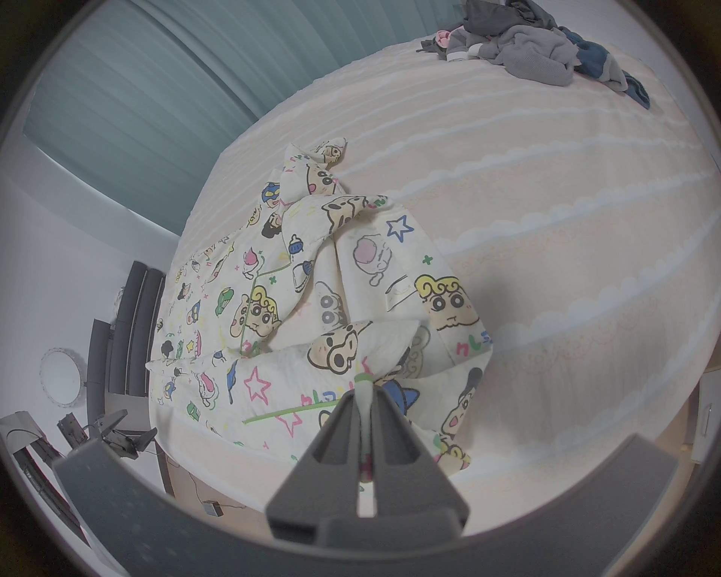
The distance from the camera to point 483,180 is 6 in.
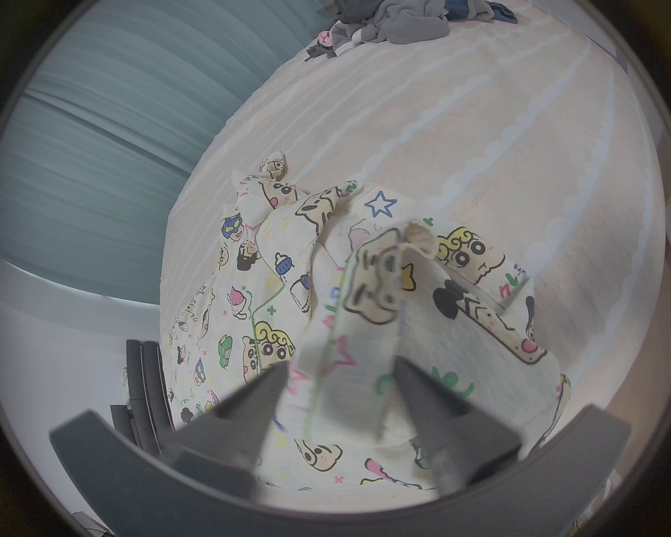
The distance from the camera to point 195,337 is 10 in.
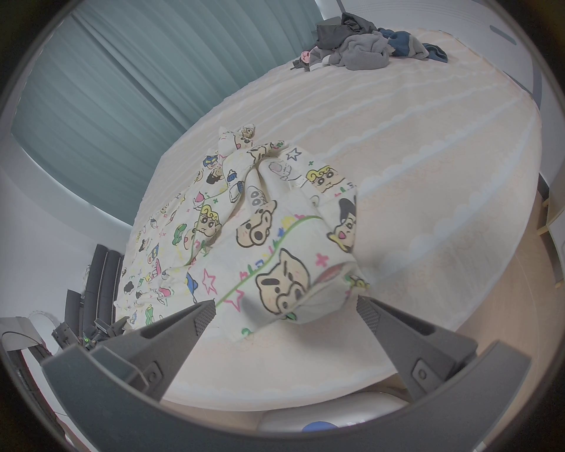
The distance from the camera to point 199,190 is 11 in.
